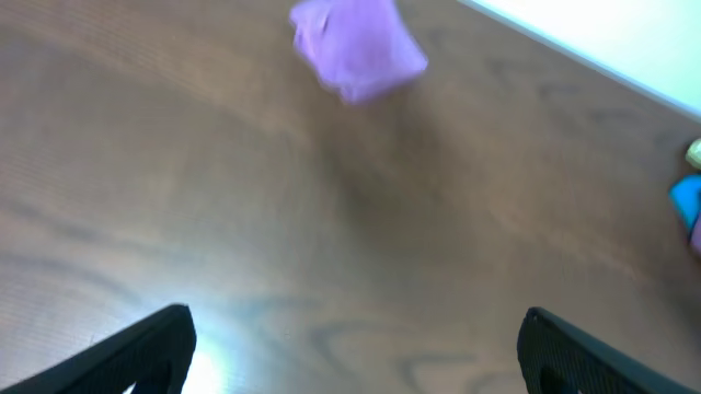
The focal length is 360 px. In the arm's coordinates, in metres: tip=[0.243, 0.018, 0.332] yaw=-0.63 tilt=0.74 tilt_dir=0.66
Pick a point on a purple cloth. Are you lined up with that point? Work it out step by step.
Purple cloth: pixel (354, 39)
Spot straight below the gripper: (279, 295)
Error right in the picture ≈ 0.074 m
Error up in the picture ≈ 0.328 m
Picture right, in the arm's axes = (cos(yaw), sin(yaw)) = (cos(-0.63), sin(-0.63)) = (0.808, -0.589)
Picture up, in the arm's axes = (-sin(yaw), cos(yaw)) = (0.589, 0.808)
Move = error right · picture right + error up · picture up = 0.074 · (0.808, -0.589) + 0.328 · (0.589, 0.808) = (0.253, 0.221) m
Target = tip + move = (0.243, 0.018) + (0.253, 0.221) = (0.496, 0.239) m
Length of the move = √(0.253² + 0.221²) = 0.336 m
Lined up (within 0.02 m)? 0.336 ≥ 0.02, so no
